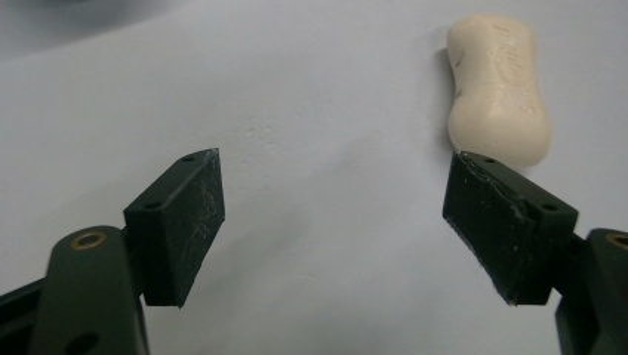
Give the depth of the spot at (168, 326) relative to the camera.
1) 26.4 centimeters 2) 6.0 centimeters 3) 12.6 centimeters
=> 3)
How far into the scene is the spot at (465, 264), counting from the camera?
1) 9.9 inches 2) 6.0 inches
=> 2)
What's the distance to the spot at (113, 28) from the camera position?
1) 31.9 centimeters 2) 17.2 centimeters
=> 2)
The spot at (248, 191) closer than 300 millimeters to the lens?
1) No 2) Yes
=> 2)
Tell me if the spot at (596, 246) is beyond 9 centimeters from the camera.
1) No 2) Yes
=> 1)
